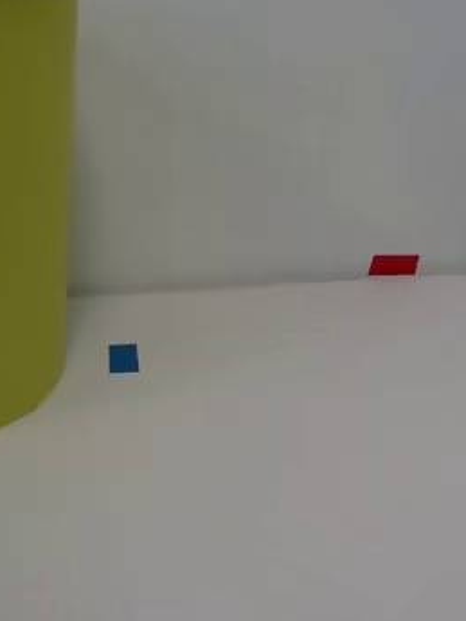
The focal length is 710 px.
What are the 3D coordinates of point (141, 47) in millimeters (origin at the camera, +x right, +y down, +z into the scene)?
(-63, -181, 479)

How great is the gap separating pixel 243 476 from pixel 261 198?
0.258 metres

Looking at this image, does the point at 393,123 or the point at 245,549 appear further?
the point at 393,123

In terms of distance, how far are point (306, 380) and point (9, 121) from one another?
0.237 meters

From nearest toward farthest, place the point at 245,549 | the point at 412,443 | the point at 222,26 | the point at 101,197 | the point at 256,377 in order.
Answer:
the point at 245,549 < the point at 412,443 < the point at 256,377 < the point at 222,26 < the point at 101,197

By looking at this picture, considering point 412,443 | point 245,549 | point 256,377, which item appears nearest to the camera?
point 245,549

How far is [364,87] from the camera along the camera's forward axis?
52.6cm

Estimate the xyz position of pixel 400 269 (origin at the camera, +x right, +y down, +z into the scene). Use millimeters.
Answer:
(145, -36, 611)

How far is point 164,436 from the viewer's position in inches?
15.39

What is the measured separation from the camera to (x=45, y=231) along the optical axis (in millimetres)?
371

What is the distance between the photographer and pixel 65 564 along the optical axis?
30.6 cm

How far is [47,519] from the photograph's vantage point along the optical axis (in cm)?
33.0

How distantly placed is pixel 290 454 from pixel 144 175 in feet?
0.809

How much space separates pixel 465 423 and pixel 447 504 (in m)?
0.076

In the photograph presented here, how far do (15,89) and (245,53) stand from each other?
22.8cm

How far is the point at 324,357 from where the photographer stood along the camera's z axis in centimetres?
47.7

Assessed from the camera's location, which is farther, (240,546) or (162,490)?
(162,490)

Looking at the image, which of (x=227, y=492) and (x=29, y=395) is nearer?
(x=227, y=492)

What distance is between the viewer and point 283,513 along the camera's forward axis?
0.340m

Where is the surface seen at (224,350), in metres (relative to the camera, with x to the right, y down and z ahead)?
(-0.006, 0.026, 0.482)

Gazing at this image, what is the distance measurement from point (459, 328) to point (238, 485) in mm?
247

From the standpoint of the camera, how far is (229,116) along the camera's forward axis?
517 mm

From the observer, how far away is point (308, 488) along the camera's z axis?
1.170ft
